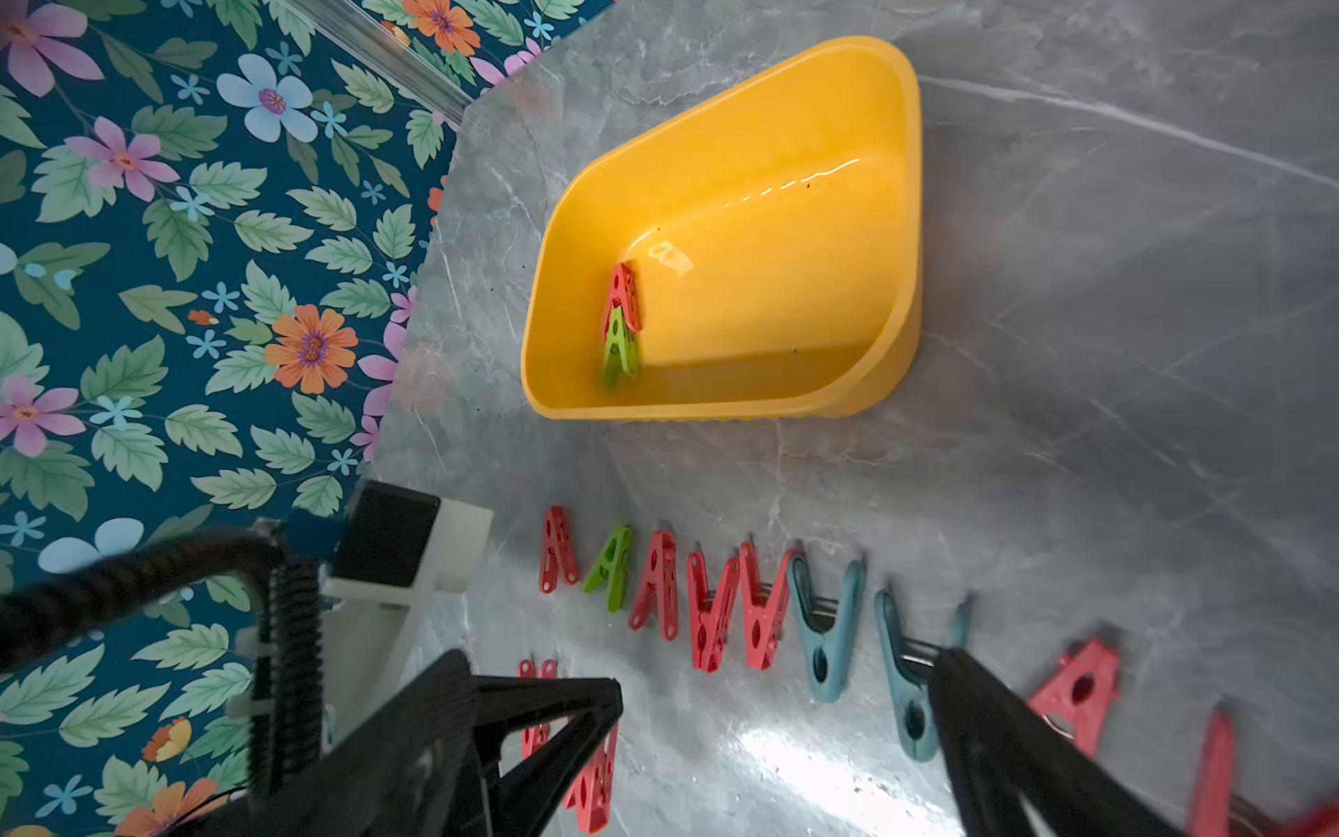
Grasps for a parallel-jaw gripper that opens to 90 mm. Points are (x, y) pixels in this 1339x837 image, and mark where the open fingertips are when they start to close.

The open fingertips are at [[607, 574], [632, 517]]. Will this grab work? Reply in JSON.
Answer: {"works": false, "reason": "finger_hits_object"}

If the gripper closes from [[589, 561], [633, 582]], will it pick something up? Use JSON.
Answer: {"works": true}

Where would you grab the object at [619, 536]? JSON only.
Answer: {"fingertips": [[588, 555], [636, 575]]}

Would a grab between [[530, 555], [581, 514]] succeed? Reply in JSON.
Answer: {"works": true}

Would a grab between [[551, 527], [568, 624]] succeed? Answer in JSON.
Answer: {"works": false, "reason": "finger_hits_object"}

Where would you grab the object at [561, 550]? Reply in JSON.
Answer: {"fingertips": [[551, 604], [556, 498]]}

